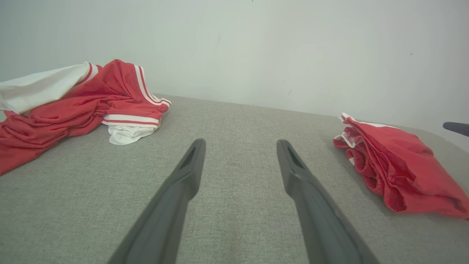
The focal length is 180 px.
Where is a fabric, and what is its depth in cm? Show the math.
Position in the image: (52, 84)
Edges: (45, 71), (53, 101)
Size in the image = √((53 − 45)² + (101 − 71)²) = 31 px
Real size ≈ 4.6 cm
Distance from the camera = focal length × real size / size in the image = 180 × 4.6 / 31 = 26.7 cm
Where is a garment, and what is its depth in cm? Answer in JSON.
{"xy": [404, 175], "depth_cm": 21.2}
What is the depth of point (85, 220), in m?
0.169
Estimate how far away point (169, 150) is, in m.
0.258
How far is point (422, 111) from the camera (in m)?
0.674
